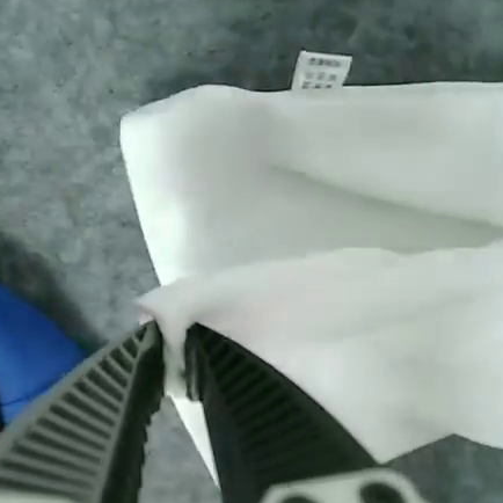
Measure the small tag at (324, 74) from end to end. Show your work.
Physical size ≈ 1.7 cm
Edges: (293, 71), (346, 77)
Apparent size = √((346 - 293)² + (77 - 71)²) = 53 px
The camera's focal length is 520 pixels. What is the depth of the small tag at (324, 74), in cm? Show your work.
Distance = focal length · physical size / apparent size = 520 · 1.7 / 53 = 16.7 cm
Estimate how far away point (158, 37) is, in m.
0.162
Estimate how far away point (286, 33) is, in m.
0.162
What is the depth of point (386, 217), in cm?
16.4
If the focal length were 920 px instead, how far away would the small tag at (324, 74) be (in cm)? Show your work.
Distance = focal length · physical size / apparent size = 920 · 1.7 / 53 = 29.5 cm
